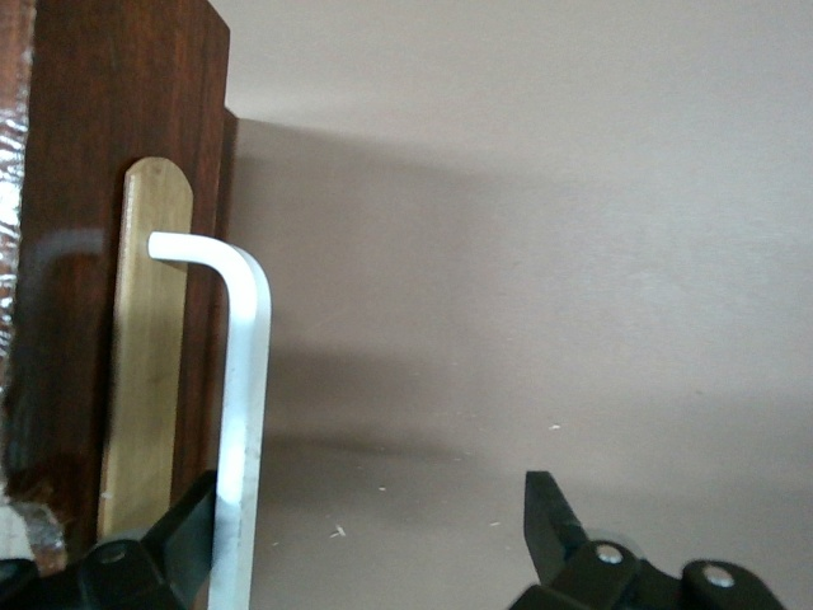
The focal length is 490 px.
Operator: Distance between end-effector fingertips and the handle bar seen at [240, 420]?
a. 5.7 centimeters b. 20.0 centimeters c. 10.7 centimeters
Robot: a. 5.7 centimeters
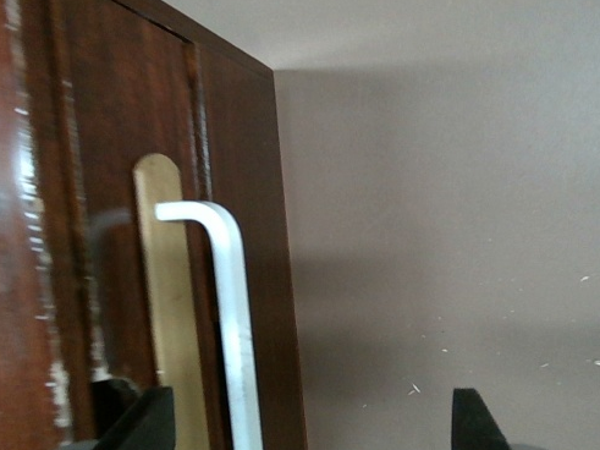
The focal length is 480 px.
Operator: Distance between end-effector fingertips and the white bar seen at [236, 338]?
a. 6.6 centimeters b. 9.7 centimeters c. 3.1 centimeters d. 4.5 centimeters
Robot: d. 4.5 centimeters
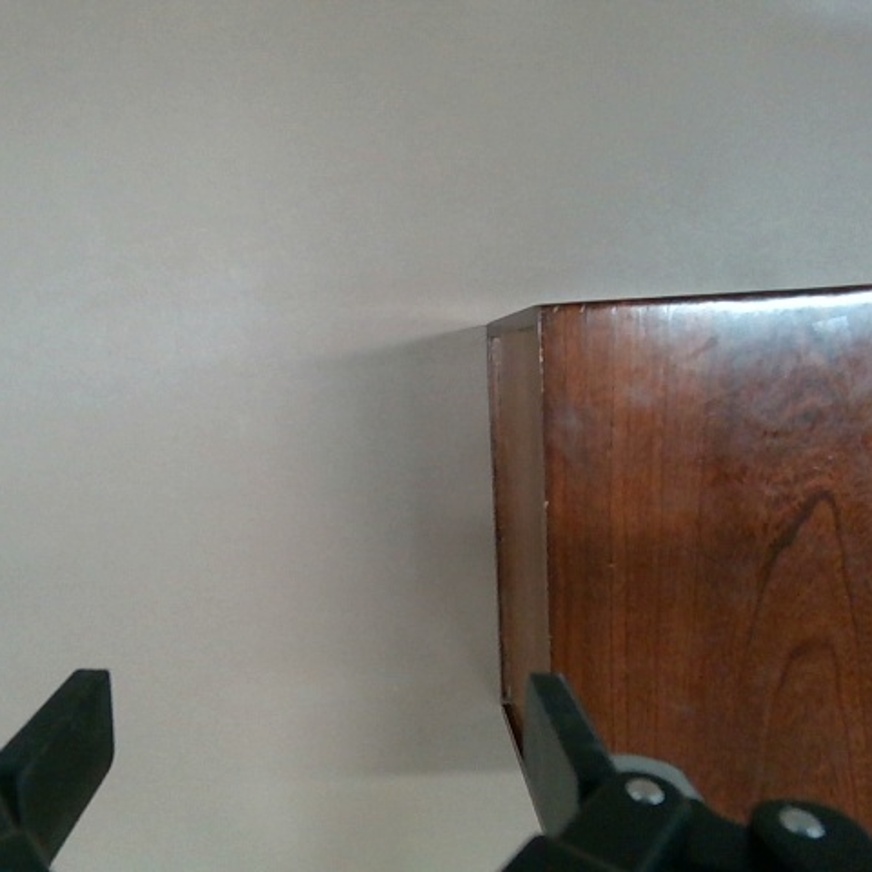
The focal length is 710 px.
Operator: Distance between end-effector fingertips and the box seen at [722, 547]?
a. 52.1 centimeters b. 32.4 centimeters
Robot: b. 32.4 centimeters
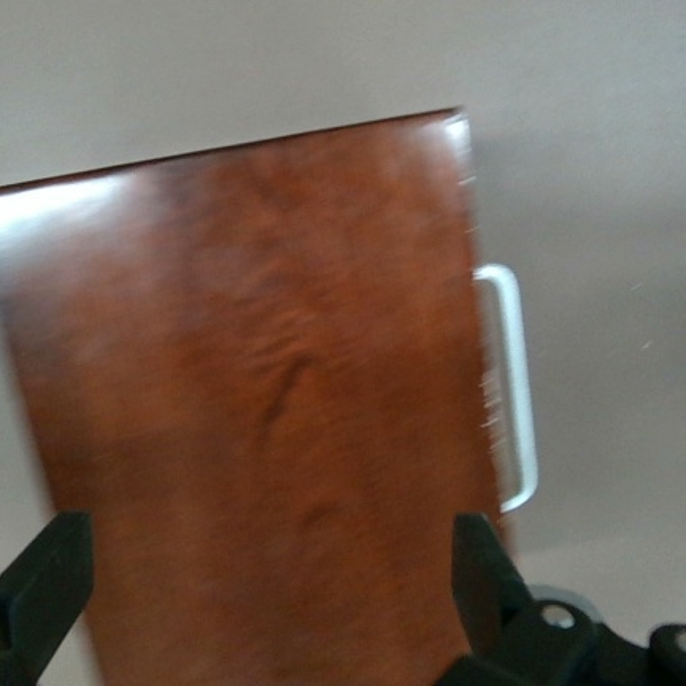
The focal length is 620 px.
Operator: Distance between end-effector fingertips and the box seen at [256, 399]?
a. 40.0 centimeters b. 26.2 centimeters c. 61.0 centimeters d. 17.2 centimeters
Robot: d. 17.2 centimeters
